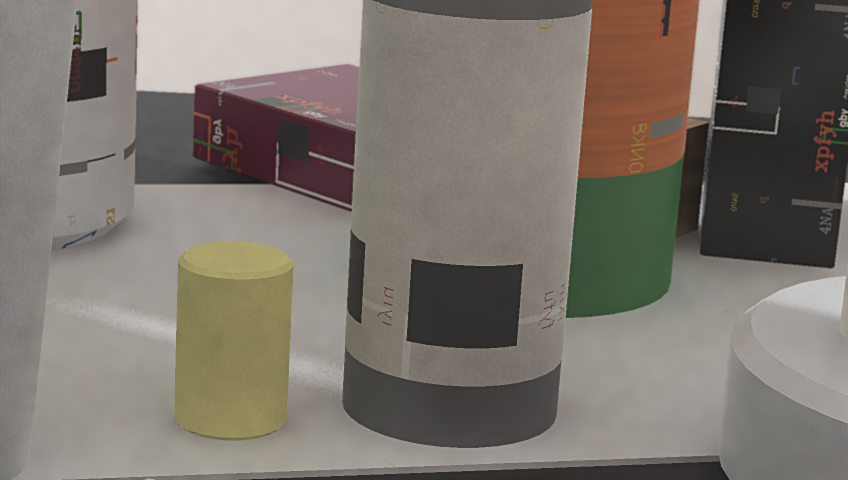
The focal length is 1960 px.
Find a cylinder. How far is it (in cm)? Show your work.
Position in the image: (233, 340)
Endpoints: (228, 439), (236, 242)
Apparent span = √((236 - 228)² + (439 - 242)²) = 197 px
True span ≈ 4.5 cm
Depth = focal length · true span / apparent span = 1960 · 4.5 / 197 = 44.8 cm
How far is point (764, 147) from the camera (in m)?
0.593
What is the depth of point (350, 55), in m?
3.335
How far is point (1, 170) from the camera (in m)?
0.384
